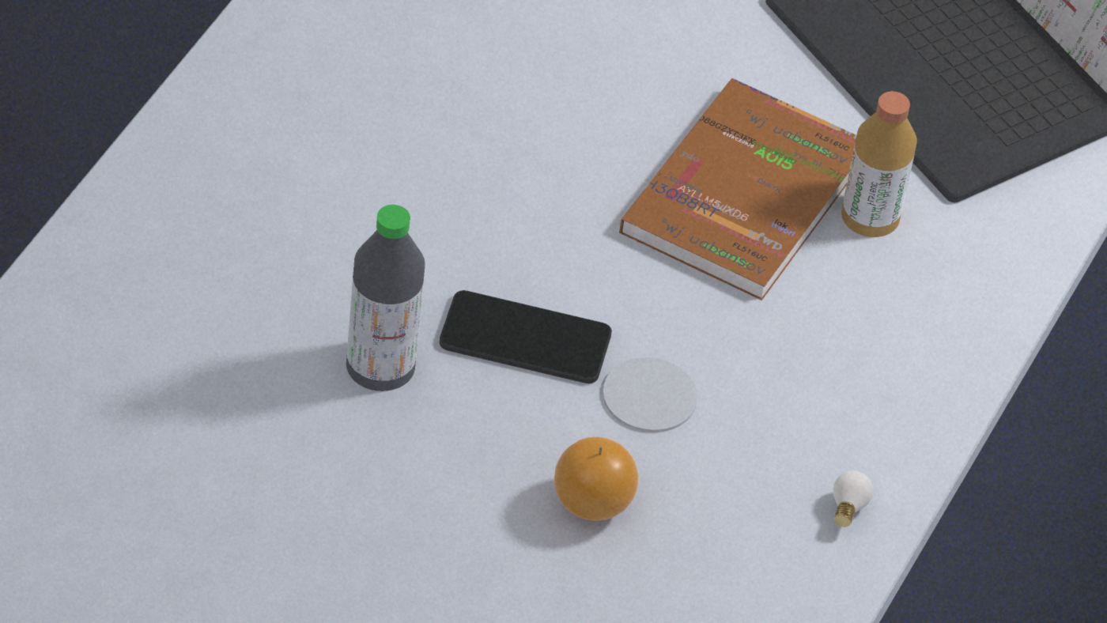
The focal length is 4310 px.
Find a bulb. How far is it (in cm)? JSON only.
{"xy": [851, 496], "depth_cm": 392.6}
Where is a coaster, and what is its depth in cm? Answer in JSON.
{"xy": [650, 394], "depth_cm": 401.9}
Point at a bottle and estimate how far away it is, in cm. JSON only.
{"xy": [880, 168], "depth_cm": 411.0}
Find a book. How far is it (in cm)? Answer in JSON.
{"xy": [743, 189], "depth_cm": 418.1}
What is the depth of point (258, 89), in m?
4.24
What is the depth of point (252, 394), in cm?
398.3
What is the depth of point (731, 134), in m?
4.23
